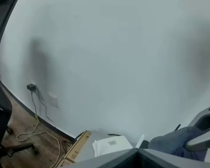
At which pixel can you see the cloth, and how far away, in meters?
(177,143), 0.113 meters

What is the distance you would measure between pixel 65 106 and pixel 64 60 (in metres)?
0.299

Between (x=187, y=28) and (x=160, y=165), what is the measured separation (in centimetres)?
46.3

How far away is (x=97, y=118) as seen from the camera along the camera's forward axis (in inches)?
21.25

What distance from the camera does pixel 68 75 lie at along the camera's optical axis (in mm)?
558

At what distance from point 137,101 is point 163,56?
237mm

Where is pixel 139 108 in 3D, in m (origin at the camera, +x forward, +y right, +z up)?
(0.417, 0.165, -0.120)

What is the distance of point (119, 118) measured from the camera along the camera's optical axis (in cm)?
47.6

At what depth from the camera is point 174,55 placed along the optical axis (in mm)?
302

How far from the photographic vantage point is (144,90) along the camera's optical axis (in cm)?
38.9

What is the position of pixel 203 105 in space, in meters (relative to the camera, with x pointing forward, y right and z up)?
(0.260, 0.466, -0.082)

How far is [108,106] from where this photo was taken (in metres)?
0.488

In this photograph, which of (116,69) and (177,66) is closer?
(177,66)

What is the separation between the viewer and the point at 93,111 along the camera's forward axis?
541 mm

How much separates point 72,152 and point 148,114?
435mm

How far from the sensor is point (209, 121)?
95mm

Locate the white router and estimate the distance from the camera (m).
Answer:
(113,144), 0.373 m

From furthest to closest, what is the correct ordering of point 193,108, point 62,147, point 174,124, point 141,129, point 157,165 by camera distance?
1. point 62,147
2. point 141,129
3. point 174,124
4. point 193,108
5. point 157,165

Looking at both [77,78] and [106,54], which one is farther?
[77,78]
